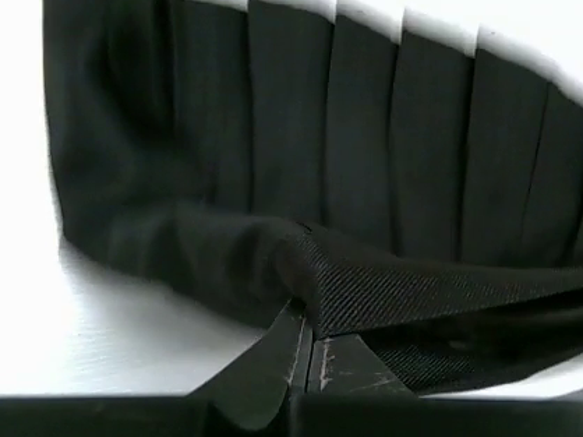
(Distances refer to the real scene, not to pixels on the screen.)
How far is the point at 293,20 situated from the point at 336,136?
77 mm

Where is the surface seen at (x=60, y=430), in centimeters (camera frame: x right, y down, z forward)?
(-1.4, 1.3, 3.4)

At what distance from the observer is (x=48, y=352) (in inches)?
11.75

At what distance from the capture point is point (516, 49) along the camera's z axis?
41.6cm

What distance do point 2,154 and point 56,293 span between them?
7.7 cm

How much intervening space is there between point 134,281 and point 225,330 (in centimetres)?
6.0

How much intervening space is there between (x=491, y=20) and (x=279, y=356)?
1.281ft

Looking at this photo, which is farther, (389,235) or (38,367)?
(389,235)

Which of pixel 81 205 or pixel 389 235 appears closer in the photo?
pixel 81 205

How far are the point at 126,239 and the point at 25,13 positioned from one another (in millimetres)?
130

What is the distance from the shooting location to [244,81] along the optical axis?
343 millimetres

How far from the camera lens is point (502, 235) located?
0.39 m

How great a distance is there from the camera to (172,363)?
0.32 metres

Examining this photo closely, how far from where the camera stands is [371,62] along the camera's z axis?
14.38 inches

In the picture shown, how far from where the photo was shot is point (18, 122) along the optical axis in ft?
0.99

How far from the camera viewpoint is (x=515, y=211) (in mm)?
393

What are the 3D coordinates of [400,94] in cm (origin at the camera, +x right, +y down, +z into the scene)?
(7.4, -8.4, 36.9)

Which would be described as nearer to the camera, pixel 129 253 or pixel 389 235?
pixel 129 253

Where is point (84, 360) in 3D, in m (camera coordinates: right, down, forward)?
(-0.112, 0.078, 0.304)

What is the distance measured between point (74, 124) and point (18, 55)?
0.05 m

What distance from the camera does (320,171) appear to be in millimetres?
350
